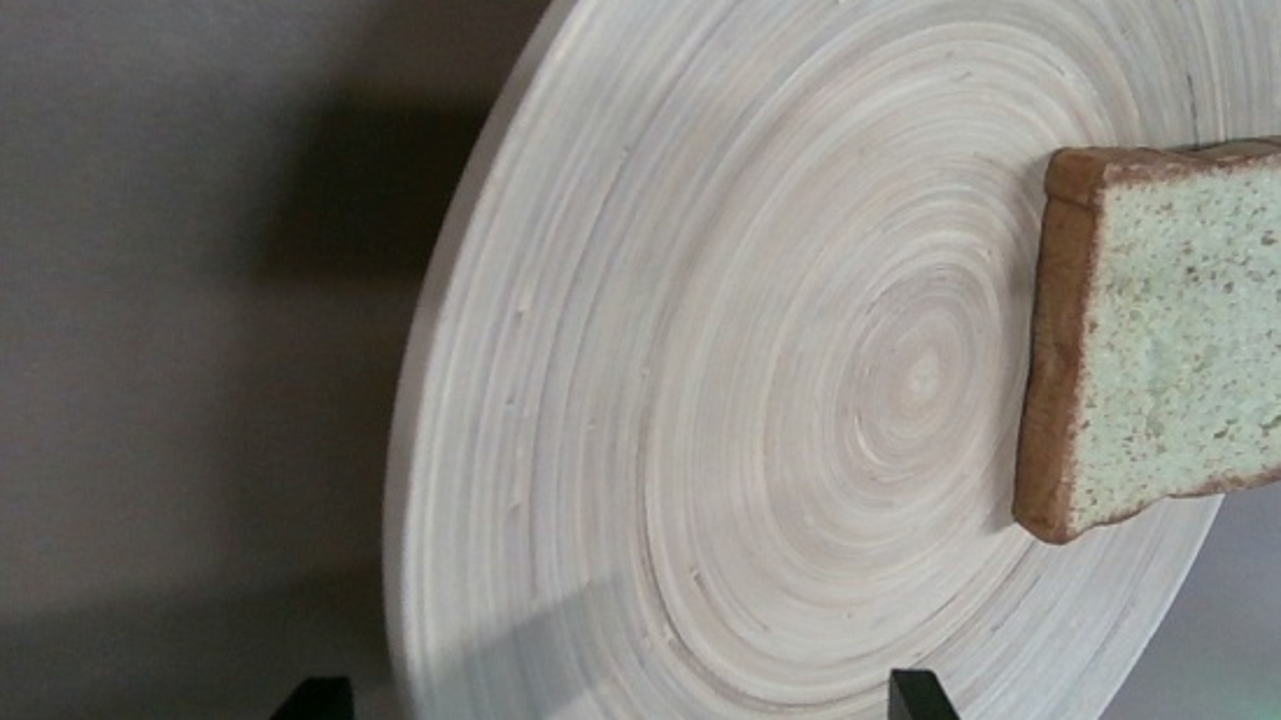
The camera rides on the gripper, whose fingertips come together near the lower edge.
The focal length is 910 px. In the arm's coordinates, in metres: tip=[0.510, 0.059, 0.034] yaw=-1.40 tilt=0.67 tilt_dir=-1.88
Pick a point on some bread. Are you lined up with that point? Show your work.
Bread: pixel (1226, 311)
Where the gripper would land if lowered straight down: (586, 648)
Error right in the picture ≈ 0.203 m
Error up in the picture ≈ 0.031 m
Picture right, in the arm's axes = (cos(yaw), sin(yaw)) = (cos(-1.40), sin(-1.40)) = (0.170, -0.985)
Picture up, in the arm's axes = (-sin(yaw), cos(yaw)) = (0.985, 0.170)
Move = error right × picture right + error up × picture up = 0.203 × (0.170, -0.985) + 0.031 × (0.985, 0.170) = (0.065, -0.195) m
Goal = tip + move = (0.510, 0.059) + (0.065, -0.195) = (0.575, -0.136) m
Distance to move = √(0.065² + (-0.195)²) = 0.206 m
Lined up (within 0.02 m)? 0.206 ≥ 0.02, so no
